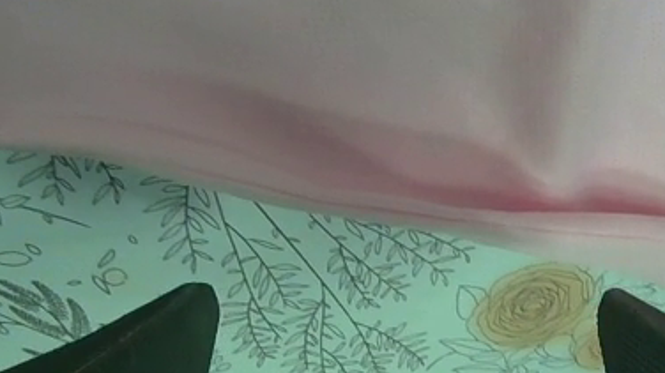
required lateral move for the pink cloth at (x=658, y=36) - right
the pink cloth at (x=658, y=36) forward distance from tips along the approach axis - 5.1 cm
